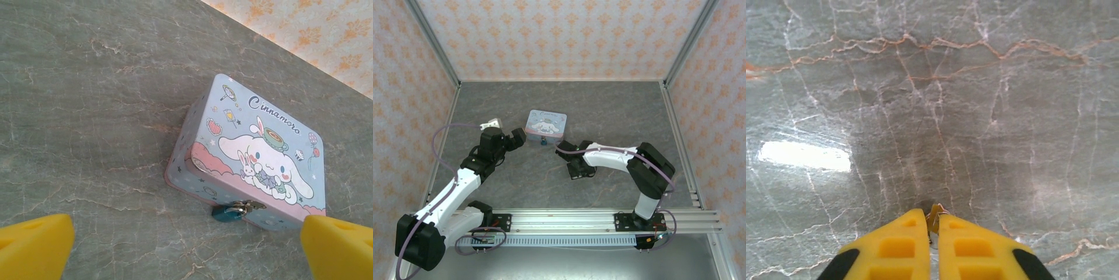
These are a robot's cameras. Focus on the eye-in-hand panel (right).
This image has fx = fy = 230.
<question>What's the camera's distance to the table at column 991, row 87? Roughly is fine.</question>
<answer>8 cm</answer>
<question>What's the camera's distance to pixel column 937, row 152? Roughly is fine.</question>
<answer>9 cm</answer>
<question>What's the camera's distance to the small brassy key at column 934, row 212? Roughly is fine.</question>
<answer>9 cm</answer>
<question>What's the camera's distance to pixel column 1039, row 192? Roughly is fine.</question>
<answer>10 cm</answer>
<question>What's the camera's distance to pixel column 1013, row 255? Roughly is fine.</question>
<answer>6 cm</answer>
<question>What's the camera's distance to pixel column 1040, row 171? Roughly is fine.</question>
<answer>9 cm</answer>
